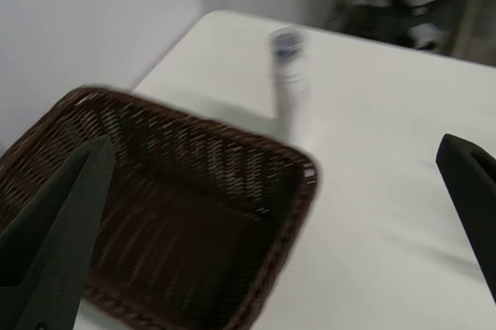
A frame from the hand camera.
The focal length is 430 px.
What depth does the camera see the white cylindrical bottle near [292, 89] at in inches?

17.9 inches.

